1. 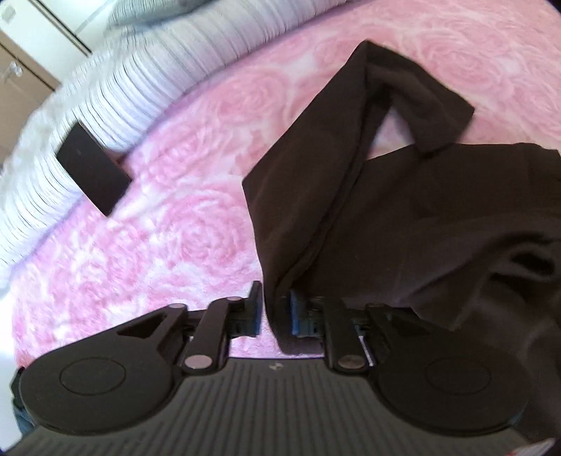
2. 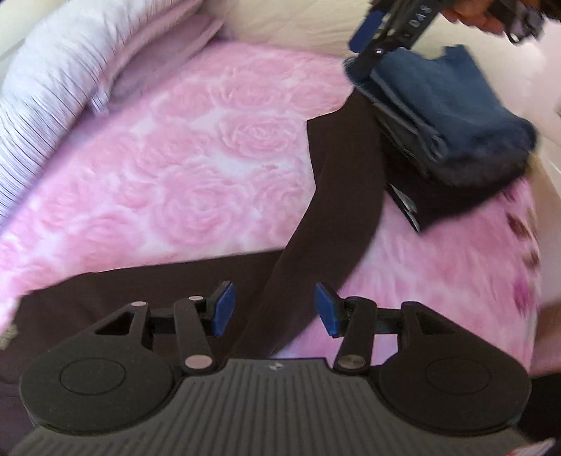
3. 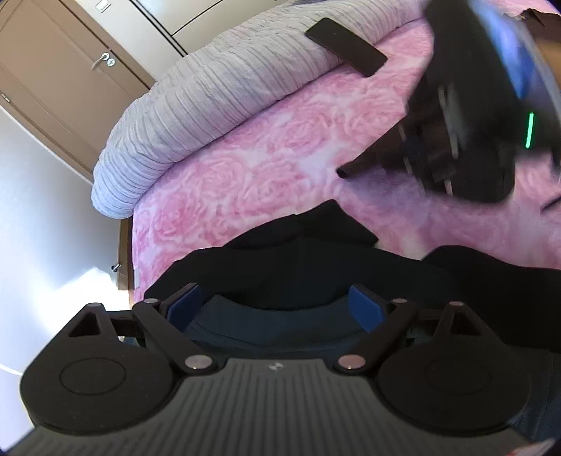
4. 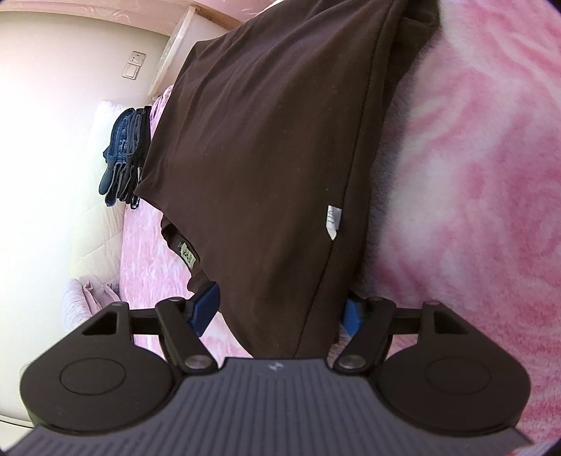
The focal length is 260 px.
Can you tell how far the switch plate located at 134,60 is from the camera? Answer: about 1.045 m
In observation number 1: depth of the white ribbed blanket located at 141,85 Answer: about 0.282 m
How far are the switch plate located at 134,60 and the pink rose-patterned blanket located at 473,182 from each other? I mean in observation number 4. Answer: about 1.577 m
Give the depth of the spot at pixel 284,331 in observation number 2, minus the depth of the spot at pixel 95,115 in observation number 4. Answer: -0.794 m
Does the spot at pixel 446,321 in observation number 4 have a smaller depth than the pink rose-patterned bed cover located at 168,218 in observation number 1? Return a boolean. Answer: true
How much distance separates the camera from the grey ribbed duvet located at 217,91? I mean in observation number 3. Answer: about 0.452 m
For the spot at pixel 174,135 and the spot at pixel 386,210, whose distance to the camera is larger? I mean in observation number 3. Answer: the spot at pixel 174,135
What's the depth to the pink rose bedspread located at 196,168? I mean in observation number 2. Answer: about 0.320 m
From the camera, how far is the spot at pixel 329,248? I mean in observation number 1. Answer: about 0.199 m
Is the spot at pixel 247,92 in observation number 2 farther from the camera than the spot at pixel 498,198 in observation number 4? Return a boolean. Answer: true
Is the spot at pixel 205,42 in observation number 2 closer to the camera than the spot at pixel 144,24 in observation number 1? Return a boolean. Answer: false
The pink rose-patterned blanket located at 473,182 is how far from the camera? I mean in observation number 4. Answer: about 0.083 m
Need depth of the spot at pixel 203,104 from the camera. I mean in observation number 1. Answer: about 0.310 m
